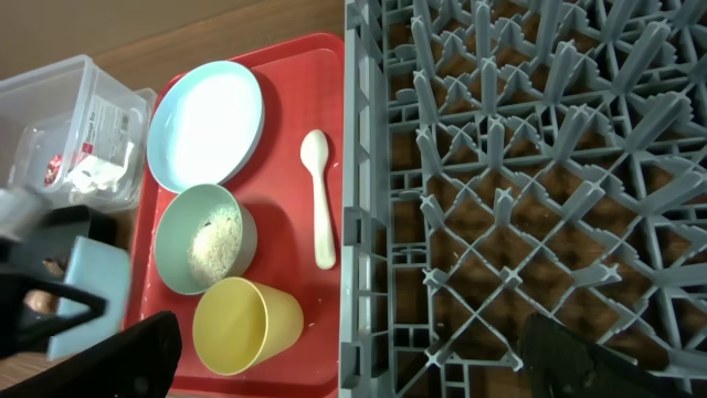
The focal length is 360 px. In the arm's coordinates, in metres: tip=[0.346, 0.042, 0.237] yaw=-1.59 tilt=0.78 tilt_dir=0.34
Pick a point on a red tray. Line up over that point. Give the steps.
Red tray: pixel (295, 66)
Where the gripper would land: (441, 314)
Error right in the picture ≈ -0.162 m
Error up in the picture ≈ 0.294 m
Picture right, in the arm's axes = (cos(yaw), sin(yaw)) = (cos(-1.59), sin(-1.59)) = (-0.019, -1.000)
Picture up, in the arm's axes = (-sin(yaw), cos(yaw)) = (1.000, -0.019)
Move = error right * picture right + error up * picture up = -0.162 * (-0.019, -1.000) + 0.294 * (1.000, -0.019) = (0.297, 0.156) m
New position = tip + move = (0.346, 0.042) + (0.297, 0.156) = (0.643, 0.198) m
Distance to move = sqrt(0.297^2 + 0.156^2) = 0.335 m
Already lined up (within 0.02 m)? 0.335 >= 0.02, so no
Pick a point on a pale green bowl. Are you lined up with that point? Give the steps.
Pale green bowl: pixel (207, 197)
Where the gripper would land: (441, 314)
Error right in the picture ≈ -0.248 m
Error up in the picture ≈ 0.122 m
Picture right, in the arm's axes = (cos(yaw), sin(yaw)) = (cos(-1.59), sin(-1.59)) = (-0.019, -1.000)
Picture up, in the arm's axes = (-sin(yaw), cos(yaw)) = (1.000, -0.019)
Move = error right * picture right + error up * picture up = -0.248 * (-0.019, -1.000) + 0.122 * (1.000, -0.019) = (0.127, 0.246) m
New position = tip + move = (0.346, 0.042) + (0.127, 0.246) = (0.473, 0.288) m
Distance to move = sqrt(0.127^2 + 0.246^2) = 0.277 m
Lined up (within 0.02 m)? 0.277 >= 0.02, so no
